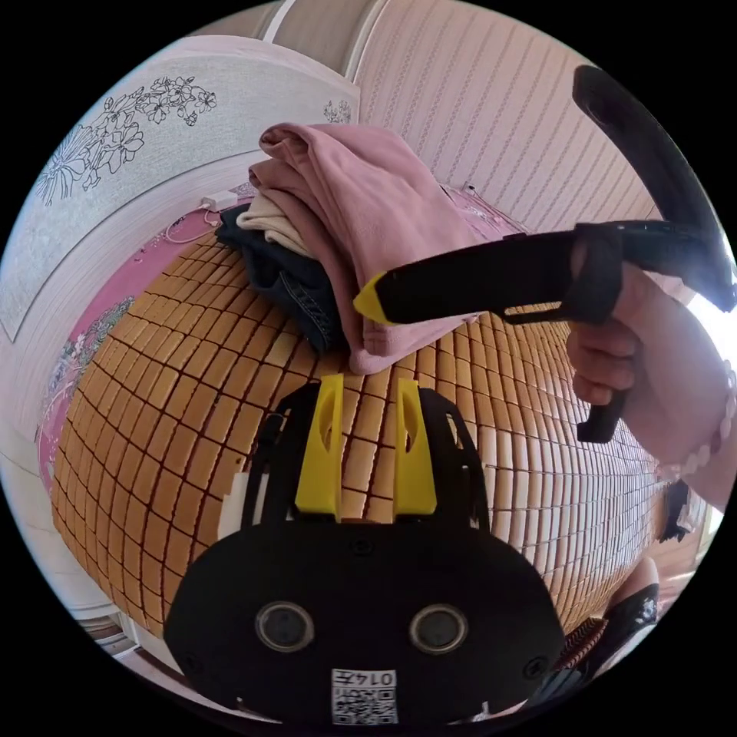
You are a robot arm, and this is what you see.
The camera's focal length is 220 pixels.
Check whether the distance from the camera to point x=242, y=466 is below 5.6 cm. no
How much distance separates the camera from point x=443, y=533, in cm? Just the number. 4.7
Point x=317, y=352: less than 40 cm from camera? yes
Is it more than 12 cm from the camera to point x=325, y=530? no
